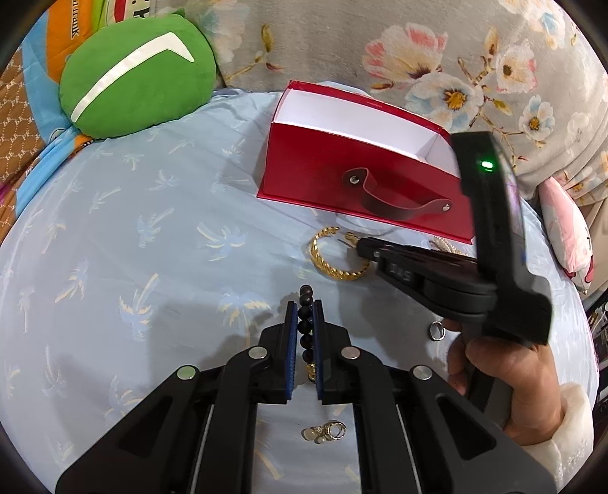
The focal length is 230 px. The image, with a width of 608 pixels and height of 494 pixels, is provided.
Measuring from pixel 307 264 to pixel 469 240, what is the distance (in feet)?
0.897

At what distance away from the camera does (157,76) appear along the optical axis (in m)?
0.287

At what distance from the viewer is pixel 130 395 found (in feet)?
0.345

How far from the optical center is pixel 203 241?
0.204m

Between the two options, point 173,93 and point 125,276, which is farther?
point 173,93

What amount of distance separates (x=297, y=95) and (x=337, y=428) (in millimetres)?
476

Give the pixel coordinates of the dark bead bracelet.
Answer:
(306,316)

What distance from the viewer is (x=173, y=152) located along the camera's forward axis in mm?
287

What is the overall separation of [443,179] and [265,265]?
215 mm

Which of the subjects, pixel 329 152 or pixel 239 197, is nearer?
pixel 329 152

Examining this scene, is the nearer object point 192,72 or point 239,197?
point 239,197

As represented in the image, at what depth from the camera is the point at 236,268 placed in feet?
0.638

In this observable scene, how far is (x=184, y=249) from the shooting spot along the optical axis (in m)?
0.194

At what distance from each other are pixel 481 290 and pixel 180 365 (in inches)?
7.33

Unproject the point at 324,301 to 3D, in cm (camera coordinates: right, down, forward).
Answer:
(1.7, 4.6, 19.2)

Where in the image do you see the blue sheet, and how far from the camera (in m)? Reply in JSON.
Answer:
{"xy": [152, 266], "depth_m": 0.175}

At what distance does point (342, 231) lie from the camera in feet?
0.826

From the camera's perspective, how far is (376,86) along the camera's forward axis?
44.7 centimetres

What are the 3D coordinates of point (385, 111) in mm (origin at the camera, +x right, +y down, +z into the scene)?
(159, -262, 380)
